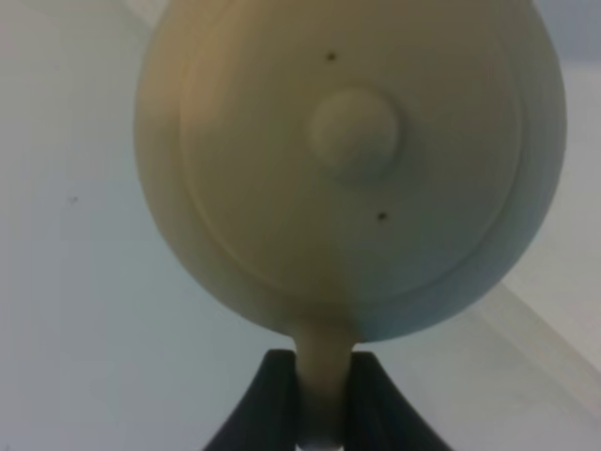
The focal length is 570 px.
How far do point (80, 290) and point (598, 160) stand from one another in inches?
9.72

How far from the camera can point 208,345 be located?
1.001 ft

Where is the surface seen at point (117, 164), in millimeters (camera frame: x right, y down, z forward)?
(-82, -26, 259)

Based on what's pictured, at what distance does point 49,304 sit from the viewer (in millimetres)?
277

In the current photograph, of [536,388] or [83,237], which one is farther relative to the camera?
[536,388]

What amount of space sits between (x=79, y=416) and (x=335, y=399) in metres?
0.25

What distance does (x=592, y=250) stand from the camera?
28.6 cm

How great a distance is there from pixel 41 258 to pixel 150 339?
0.224 feet

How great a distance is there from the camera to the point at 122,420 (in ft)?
1.03

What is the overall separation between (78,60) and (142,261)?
9.6 centimetres

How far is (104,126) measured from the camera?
0.25 metres

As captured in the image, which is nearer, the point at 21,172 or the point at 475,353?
the point at 21,172

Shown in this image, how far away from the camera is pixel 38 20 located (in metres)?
0.23

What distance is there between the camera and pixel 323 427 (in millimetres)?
105

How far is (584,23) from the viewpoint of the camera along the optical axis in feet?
0.68

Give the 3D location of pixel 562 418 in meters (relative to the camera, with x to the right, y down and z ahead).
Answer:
(0.171, 0.128, 0.376)

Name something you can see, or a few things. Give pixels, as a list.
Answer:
- brown teapot (352, 160)

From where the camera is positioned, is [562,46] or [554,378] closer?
[562,46]
